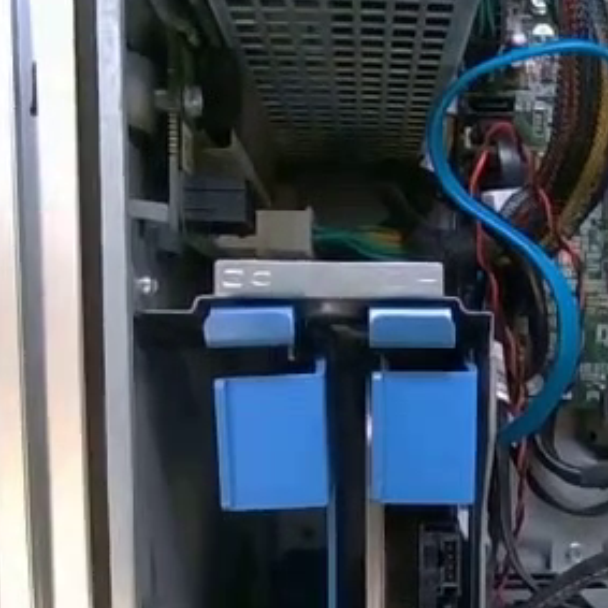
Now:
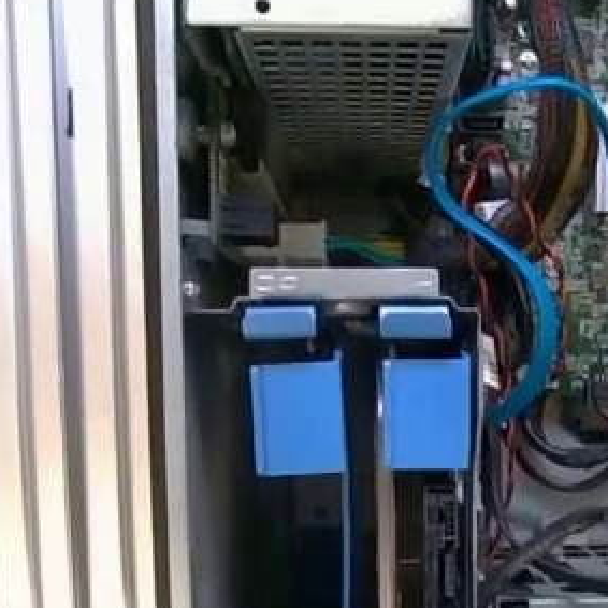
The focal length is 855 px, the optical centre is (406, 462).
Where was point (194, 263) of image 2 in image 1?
[154, 254]
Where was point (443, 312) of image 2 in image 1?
[445, 315]
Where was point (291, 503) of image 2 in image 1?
[275, 524]
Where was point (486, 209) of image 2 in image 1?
[496, 198]
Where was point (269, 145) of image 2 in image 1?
[246, 118]
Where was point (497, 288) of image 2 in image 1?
[508, 288]
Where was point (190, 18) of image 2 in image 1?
out of view
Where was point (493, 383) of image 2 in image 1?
[504, 397]
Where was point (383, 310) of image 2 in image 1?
[373, 312]
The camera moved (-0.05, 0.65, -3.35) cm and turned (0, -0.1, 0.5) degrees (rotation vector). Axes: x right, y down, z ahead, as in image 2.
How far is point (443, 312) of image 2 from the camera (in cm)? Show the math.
Match in image 1: (445, 315)
Lens distortion: small
With the camera's turn undone = (445, 315) rotated by (0, 0.1, -0.5) degrees = (445, 315)
Parallax in y = 315 - 312 = 3 px, too small to triangulate
Depth: about 19.6 cm
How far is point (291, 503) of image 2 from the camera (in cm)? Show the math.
Match in image 1: (275, 524)
Lens distortion: small
With the camera's turn undone = (275, 524) rotated by (0, 0.1, -0.5) degrees = (277, 525)
Parallax in y = 525 - 503 = 22 px
Pixels from centre = 525 - 462 = 63 px
Depth = (focal length * move down - pixels from centre * move ahead) / parallax = (855 * 0.65 - 63 * (-3.35)) / 22 = (555.75 - (-211.05)) / 22 = 766.8 / 22 = 34.9 cm
